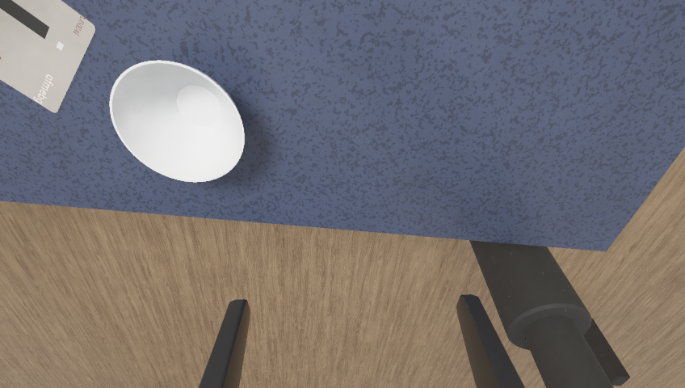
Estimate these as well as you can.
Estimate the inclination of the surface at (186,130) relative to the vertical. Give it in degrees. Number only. 41
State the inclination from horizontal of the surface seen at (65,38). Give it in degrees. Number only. 0
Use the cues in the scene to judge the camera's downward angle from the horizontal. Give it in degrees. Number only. 54
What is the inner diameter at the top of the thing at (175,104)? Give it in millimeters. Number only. 85
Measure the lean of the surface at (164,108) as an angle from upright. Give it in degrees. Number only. 41
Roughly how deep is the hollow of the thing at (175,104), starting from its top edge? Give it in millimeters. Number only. 38
